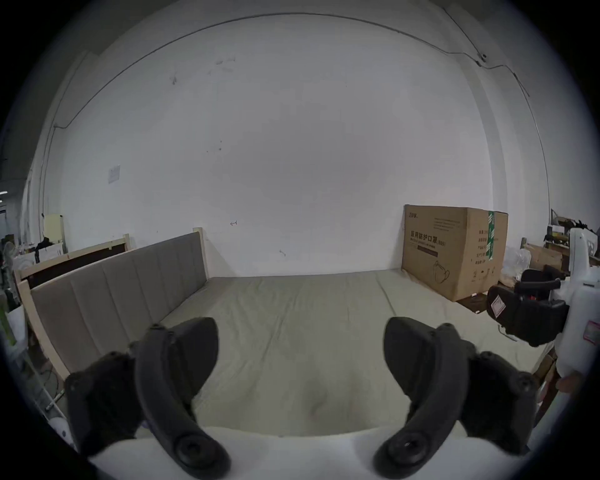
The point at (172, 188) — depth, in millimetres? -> Roughly 1109 millimetres.
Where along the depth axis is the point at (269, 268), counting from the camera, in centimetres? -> 124.3 centimetres, roughly.
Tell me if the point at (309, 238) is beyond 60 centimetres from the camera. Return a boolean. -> true
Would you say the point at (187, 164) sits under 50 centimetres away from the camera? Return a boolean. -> false
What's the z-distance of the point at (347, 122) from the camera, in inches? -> Roughly 41.5 inches.
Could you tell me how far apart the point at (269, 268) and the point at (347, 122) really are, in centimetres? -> Looks like 119.8 centimetres.
